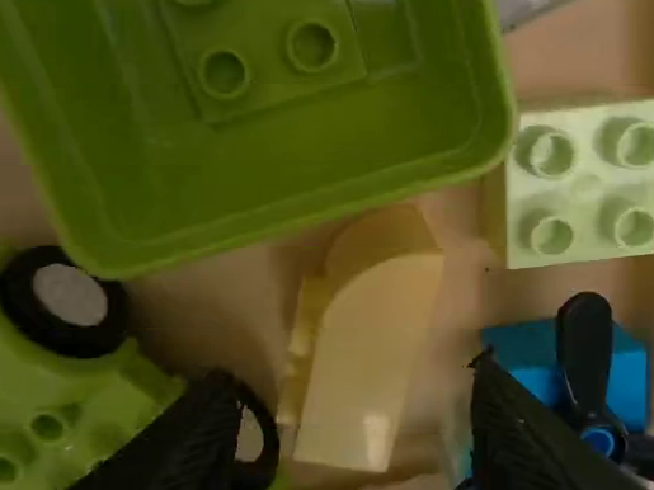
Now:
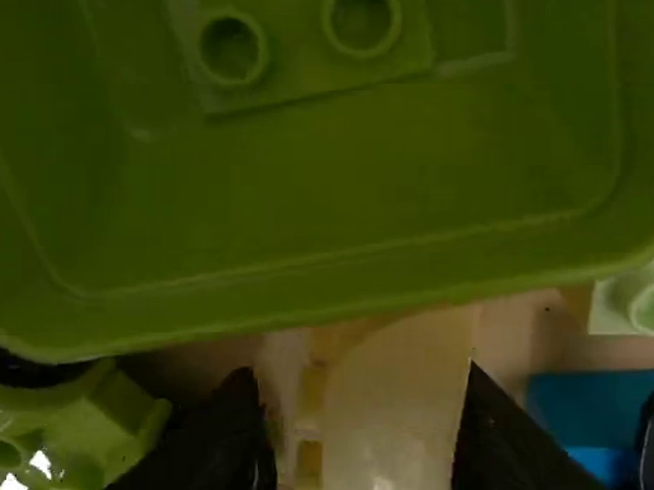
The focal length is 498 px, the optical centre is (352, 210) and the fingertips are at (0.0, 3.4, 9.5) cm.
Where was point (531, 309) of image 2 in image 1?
[475, 269]
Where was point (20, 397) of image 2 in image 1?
[69, 366]
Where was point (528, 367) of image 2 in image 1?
[478, 321]
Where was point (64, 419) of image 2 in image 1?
[98, 393]
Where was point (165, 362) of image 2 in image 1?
[175, 347]
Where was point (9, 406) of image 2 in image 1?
[61, 372]
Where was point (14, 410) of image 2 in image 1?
[64, 376]
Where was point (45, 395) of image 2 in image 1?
[87, 365]
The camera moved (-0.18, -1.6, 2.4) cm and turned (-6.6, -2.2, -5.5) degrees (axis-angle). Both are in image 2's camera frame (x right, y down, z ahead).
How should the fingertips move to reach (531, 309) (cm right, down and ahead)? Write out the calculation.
Same point in image 1: (475, 269)
Lens distortion: small
Without the rotation = (475, 269) rotated by (6.6, 2.2, 5.5) degrees = (491, 224)
Parallax in y = 224 - 309 = -85 px
Pixels from centre = 224 - 210 = 14 px
Depth = (focal length * move down - pixels from centre * move ahead) / parallax = (498 * (-1.6) - 14 * 2.4) / (-85) = (-796.8 - 33.6) / (-85) = -830.4 / (-85) = 9.8 cm
Right of the camera = (x - centre x) * depth / focal length = (531 - 352) * 9.8 / 498 = 3.5 cm
Down from the camera = (y - centre y) * depth / focal length = (309 - 210) * 9.8 / 498 = 1.9 cm
Offset = (right, down, depth) - fingertips = (3.5, 1.9, 9.8) - (0.0, 3.4, 9.5) = (3.5, -1.5, 0.3) cm
Between the fingers? maybe
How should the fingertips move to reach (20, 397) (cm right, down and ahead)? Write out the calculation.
Same point in image 1: (69, 366)
Lens distortion: small
Without the rotation = (69, 366) rotated by (6.6, 2.2, 5.5) degrees = (90, 277)
Parallax in y = 277 - 397 = -120 px
Pixels from centre = 277 - 210 = 67 px
Depth = (focal length * move down - pixels from centre * move ahead) / parallax = (498 * (-1.6) - 67 * 2.4) / (-120) = (-796.8 - 160.8) / (-120) = -957.6 / (-120) = 8.0 cm
Right of the camera = (x - centre x) * depth / focal length = (20 - 352) * 8.0 / 498 = -5.3 cm
Down from the camera = (y - centre y) * depth / focal length = (397 - 210) * 8.0 / 498 = 3.0 cm
Offset = (right, down, depth) - fingertips = (-5.3, 3.0, 8.0) - (0.0, 3.4, 9.5) = (-5.3, -0.4, -1.5) cm
Between the fingers? no
